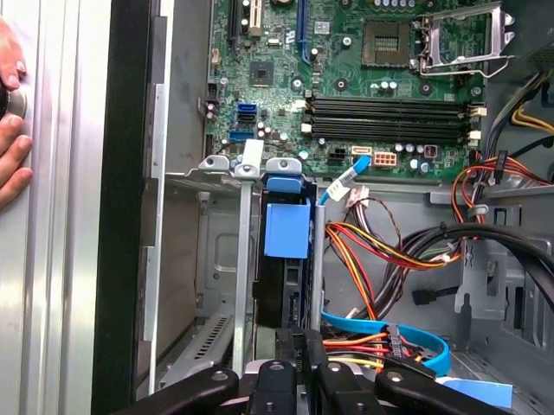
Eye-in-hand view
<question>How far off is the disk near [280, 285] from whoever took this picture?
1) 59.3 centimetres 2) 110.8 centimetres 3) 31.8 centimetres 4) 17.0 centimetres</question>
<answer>4</answer>
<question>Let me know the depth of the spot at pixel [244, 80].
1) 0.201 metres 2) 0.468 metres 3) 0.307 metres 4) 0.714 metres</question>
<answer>3</answer>
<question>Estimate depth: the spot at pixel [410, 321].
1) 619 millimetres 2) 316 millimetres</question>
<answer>2</answer>
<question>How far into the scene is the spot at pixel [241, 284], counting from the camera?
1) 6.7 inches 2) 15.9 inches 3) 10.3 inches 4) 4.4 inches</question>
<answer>1</answer>
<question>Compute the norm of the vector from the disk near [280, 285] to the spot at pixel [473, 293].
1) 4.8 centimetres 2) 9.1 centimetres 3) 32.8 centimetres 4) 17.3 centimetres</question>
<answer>4</answer>
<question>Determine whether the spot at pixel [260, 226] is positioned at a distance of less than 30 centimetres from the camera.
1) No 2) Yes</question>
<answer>2</answer>
